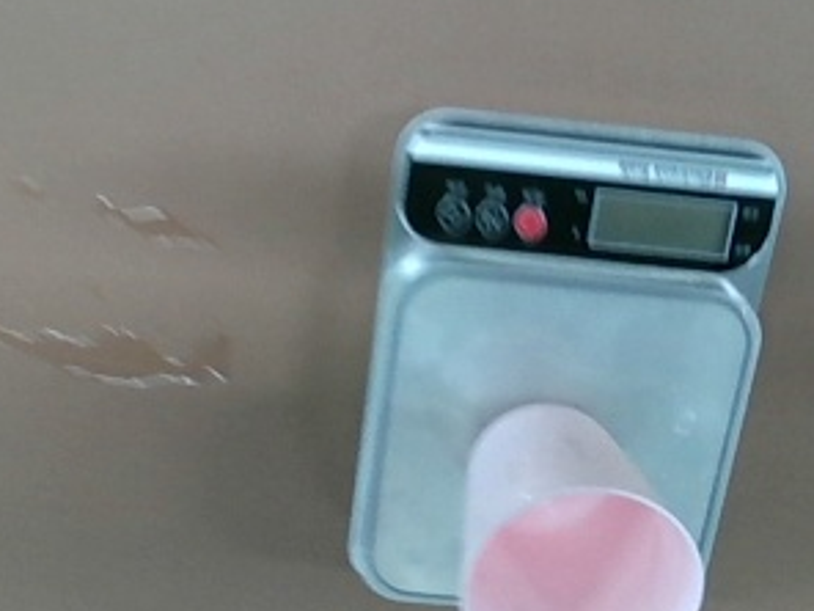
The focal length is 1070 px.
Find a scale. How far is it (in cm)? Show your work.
Location: (567, 262)
Edges: (372, 347), (749, 391)
Size in the image = sqrt((749 - 372)^2 + (391 - 347)^2) = 380 px
True size ≈ 14.4 cm
Depth = focal length * true size / size in the image = 1070 * 14.4 / 380 = 40.5 cm
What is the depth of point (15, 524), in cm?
46.2
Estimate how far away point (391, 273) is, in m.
0.41
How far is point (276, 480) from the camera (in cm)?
45.6
